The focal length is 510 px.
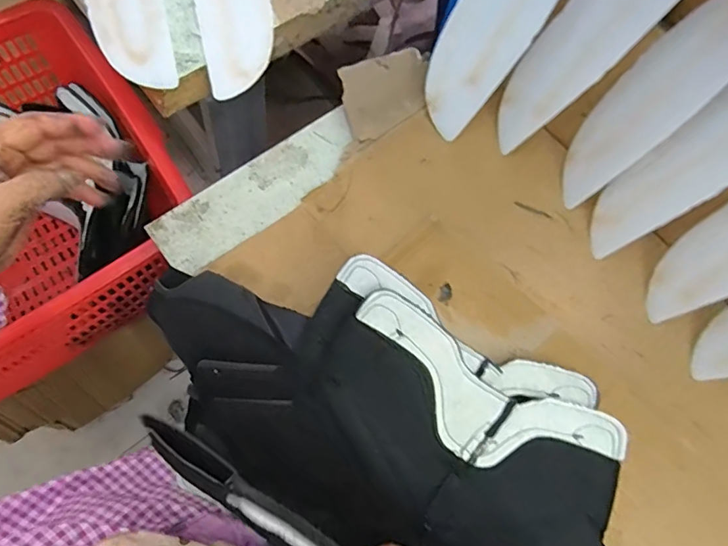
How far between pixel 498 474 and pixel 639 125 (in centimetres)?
32.1

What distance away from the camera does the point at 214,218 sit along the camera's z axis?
49.4 cm

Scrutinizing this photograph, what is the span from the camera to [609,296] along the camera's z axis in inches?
20.24

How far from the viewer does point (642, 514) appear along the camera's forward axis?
0.448m

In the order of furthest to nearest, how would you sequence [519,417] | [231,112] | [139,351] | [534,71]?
[231,112] > [139,351] > [534,71] > [519,417]

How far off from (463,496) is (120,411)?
879mm

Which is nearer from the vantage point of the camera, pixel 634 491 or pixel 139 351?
pixel 634 491

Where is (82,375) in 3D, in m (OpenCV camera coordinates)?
(-0.450, 0.165, 0.762)

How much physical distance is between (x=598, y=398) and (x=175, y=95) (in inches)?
18.50

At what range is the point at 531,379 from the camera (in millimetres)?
446

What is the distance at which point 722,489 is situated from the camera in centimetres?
46.4

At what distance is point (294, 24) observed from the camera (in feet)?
1.741

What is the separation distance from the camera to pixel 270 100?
4.262ft

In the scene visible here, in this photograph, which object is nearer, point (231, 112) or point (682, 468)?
point (682, 468)

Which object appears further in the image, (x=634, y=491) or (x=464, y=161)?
(x=464, y=161)

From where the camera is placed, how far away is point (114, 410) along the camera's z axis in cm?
101.6

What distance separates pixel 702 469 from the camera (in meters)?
0.466

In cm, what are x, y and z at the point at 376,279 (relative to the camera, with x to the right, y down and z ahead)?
(0.8, 0.7, 41.1)

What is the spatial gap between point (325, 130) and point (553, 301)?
0.923ft

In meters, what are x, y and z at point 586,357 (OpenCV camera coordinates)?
(0.196, 0.077, 0.479)

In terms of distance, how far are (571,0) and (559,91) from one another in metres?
0.074

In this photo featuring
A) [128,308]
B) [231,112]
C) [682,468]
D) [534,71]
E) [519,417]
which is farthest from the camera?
[231,112]

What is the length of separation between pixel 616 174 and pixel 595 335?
14.7 centimetres
